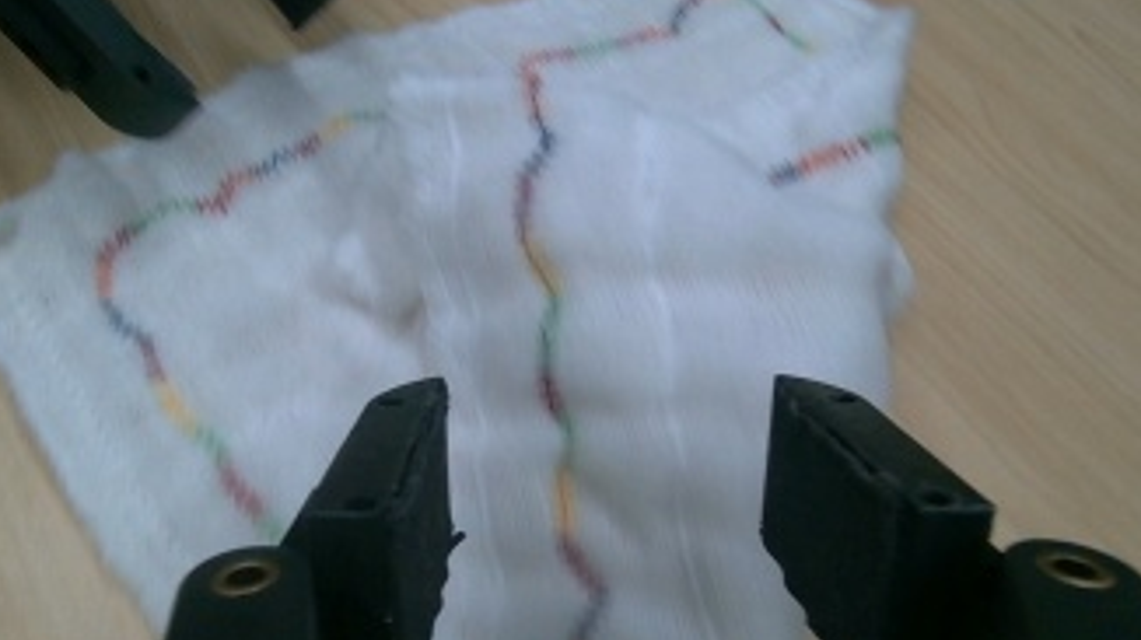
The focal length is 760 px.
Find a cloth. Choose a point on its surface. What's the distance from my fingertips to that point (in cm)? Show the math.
Where the fingertips would meet: at (604, 439), depth ≈ 11.2 cm
Cloth: at (537, 197), depth ≈ 19.6 cm
Ahead = object depth - fingertip depth = 19.6 - 11.2 = 8.4 cm
Right of the fingertips ≈ -1.0 cm
Down from the fingertips ≈ -5.6 cm
Distance = sqrt(ahead^2 + right^2 + down^2) = sqrt(8.4^2 + (-1.0)^2 + (-5.6)^2) = 10.1 cm
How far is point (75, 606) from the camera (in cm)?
14.0
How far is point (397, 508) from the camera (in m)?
0.07
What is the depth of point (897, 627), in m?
0.07
